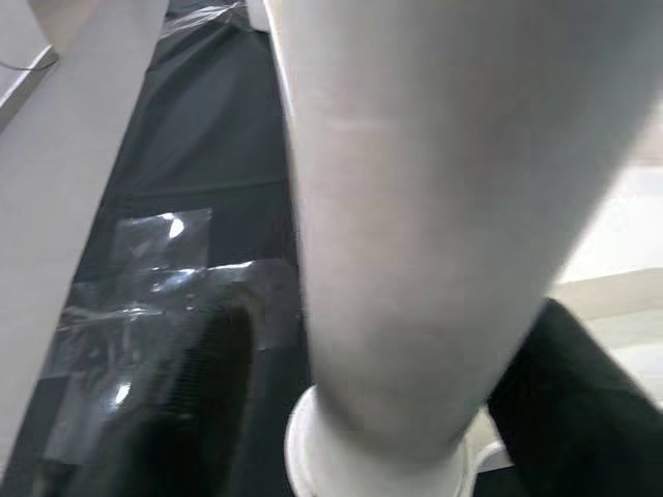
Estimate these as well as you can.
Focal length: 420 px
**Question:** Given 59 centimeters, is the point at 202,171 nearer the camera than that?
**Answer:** Yes.

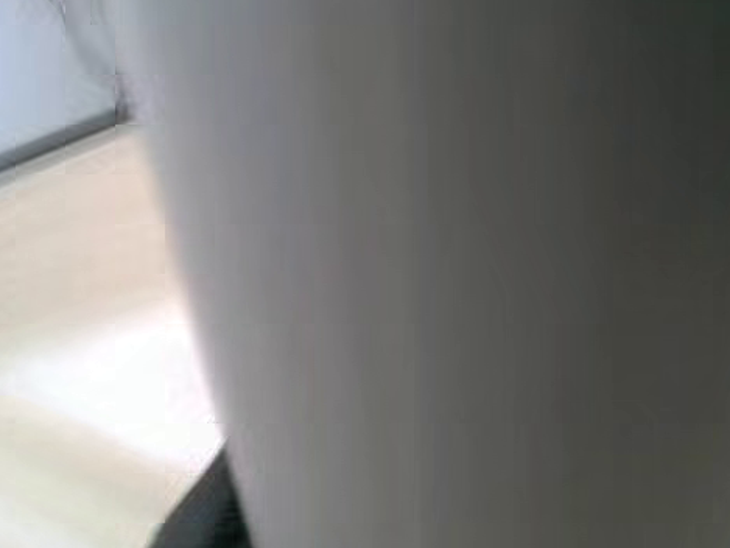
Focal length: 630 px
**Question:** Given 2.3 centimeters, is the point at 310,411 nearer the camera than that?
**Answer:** No.

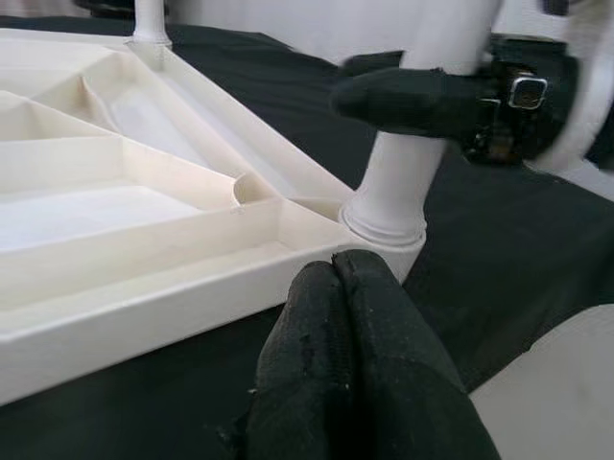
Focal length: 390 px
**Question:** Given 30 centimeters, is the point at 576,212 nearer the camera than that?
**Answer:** No.

